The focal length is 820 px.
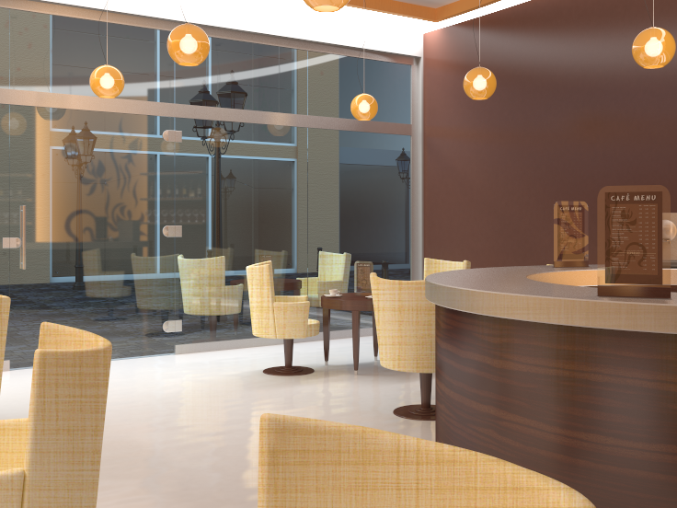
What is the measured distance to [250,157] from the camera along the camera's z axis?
9.09 meters

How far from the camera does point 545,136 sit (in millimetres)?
8573

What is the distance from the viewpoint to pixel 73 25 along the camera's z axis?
7.97 meters

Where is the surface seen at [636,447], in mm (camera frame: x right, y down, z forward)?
(1049, 679, 2875)

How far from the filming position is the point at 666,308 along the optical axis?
275 cm

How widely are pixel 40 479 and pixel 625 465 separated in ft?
6.38

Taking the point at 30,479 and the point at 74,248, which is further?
the point at 74,248

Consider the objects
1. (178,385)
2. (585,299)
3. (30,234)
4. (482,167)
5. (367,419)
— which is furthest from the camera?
(482,167)

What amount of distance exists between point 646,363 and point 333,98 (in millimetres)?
7268

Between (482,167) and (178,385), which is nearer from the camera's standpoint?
(178,385)

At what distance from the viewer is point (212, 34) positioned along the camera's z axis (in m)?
8.77

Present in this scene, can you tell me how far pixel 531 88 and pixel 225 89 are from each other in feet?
10.9

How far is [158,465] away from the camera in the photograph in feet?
15.5

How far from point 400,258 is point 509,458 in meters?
7.05

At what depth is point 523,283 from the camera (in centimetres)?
369

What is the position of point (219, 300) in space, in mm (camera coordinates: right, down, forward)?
(-1295, 503, 8932)

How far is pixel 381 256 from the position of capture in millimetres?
10127

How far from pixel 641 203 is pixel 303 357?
580 centimetres

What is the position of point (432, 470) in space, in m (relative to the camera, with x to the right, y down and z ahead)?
(0.16, 0.37, 1.43)

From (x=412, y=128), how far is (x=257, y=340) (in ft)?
11.1

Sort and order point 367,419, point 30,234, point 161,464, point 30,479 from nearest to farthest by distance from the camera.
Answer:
point 30,479
point 161,464
point 367,419
point 30,234

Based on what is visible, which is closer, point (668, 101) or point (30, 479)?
point (30, 479)

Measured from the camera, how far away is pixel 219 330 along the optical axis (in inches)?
352
